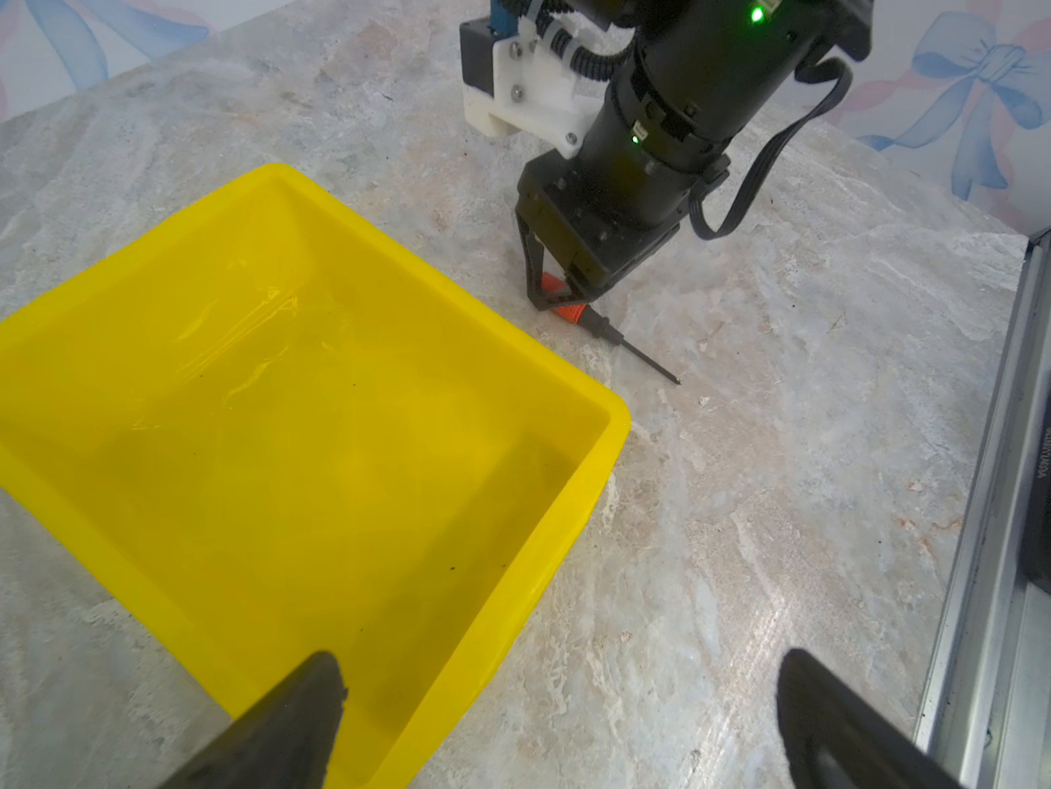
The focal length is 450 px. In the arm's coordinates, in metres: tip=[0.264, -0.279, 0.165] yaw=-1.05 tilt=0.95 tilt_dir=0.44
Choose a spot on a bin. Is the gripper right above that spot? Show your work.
Bin: at (409, 265)
Spot straight below the gripper: (526, 669)
Offset right in the picture: about -0.067 m
Offset up in the picture: about 0.171 m
Picture right, in the arm's axes = (cos(yaw), sin(yaw)) = (cos(-1.05), sin(-1.05)) = (0.498, -0.867)
Picture up, in the arm's axes = (-sin(yaw), cos(yaw)) = (0.867, 0.498)
Move = offset right * picture right + offset up * picture up = -0.067 * (0.498, -0.867) + 0.171 * (0.867, 0.498) = (0.115, 0.143) m
Goal = tip + move = (0.264, -0.279) + (0.115, 0.143) = (0.379, -0.136) m
Distance to move = sqrt(0.115^2 + 0.143^2) = 0.184 m
Lined up (within 0.02 m)? 0.184 >= 0.02, so no
